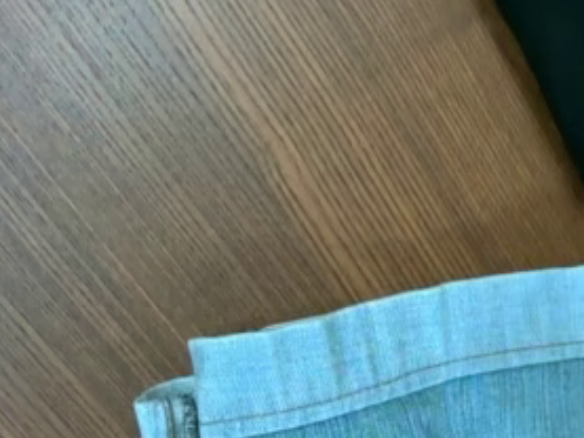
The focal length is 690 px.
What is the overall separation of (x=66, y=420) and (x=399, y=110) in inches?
6.23

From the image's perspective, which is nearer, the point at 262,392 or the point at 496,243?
the point at 262,392

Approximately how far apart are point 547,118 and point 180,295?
151 millimetres

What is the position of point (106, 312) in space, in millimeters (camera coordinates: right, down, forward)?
(-62, 32, 238)

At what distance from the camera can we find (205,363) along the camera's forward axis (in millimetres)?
224

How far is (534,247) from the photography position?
252 millimetres

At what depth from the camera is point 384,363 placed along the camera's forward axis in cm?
21.9

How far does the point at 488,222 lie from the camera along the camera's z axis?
25.2 cm

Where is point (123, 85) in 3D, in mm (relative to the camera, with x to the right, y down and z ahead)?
(-56, -44, 244)

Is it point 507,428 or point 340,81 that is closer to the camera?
point 507,428

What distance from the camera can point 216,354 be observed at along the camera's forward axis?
22.3cm

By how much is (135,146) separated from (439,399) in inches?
5.26

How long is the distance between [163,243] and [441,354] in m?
0.102

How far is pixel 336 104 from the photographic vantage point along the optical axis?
25.0 centimetres

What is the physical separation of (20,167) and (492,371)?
0.171m

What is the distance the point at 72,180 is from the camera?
0.789 ft

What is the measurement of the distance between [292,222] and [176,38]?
0.074 metres

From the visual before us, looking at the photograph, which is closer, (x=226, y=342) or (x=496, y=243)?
(x=226, y=342)

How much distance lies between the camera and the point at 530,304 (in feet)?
0.741

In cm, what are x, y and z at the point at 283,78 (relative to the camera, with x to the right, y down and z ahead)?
(-0.2, -4.9, 24.9)

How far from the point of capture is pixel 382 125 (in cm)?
25.1
